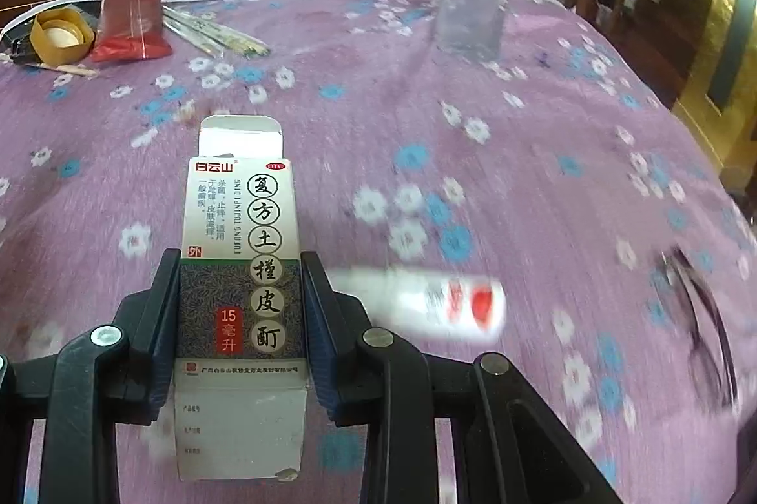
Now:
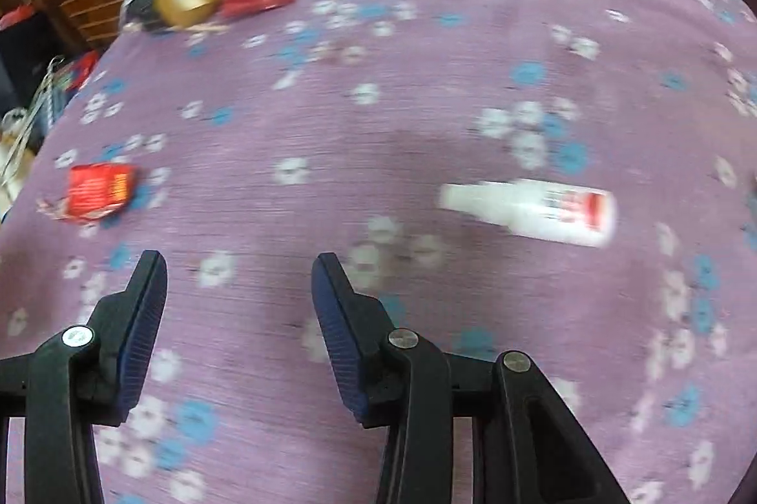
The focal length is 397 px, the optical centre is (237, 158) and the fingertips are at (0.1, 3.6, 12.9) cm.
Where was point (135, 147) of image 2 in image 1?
out of view
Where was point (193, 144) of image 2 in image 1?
[36, 196]
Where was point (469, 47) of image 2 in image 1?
[350, 122]
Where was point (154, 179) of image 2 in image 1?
out of view
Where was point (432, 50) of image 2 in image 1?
[308, 122]
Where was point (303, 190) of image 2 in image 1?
[145, 263]
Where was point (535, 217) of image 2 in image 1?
[411, 309]
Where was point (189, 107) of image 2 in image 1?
[40, 153]
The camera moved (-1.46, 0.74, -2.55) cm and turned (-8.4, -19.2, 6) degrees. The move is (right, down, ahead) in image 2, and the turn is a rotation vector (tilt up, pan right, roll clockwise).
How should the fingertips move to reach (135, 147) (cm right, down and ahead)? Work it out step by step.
Same point in image 1: out of view, so can't triangulate
Depth ≈ 36.0 cm
Right of the camera ≈ -9.4 cm
Down from the camera ≈ -1.0 cm
From the fingertips = (right, down, depth) - fingertips = (-9.4, -1.0, 36.0) - (0.1, 3.6, 12.9) = (-9.5, -4.6, 23.1) cm
Between the fingers? no
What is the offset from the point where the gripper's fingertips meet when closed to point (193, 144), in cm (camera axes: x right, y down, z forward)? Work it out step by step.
Same point in image 1: (36, 196)
Lens distortion: too large to triangulate
Depth ≈ 32.9 cm
Right of the camera = (x - centre x) * depth / focal length = (193 - 237) * 32.9 / 397 = -3.6 cm
Down from the camera = (y - centre y) * depth / focal length = (144 - 158) * 32.9 / 397 = -1.2 cm
From the fingertips = (right, down, depth) - fingertips = (-3.6, -1.2, 32.9) - (0.1, 3.6, 12.9) = (-3.7, -4.8, 20.0) cm
Between the fingers? no
